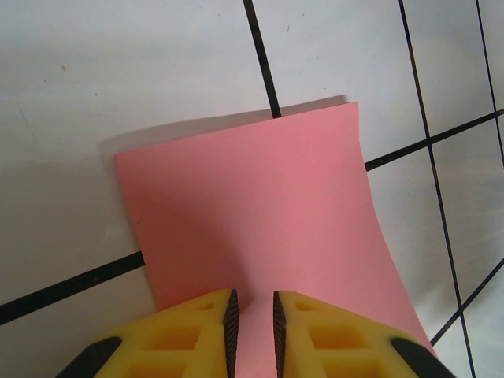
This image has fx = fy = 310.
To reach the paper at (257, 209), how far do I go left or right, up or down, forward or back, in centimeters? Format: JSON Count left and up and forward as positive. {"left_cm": -0.1, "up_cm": 2.1, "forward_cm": 2.0}
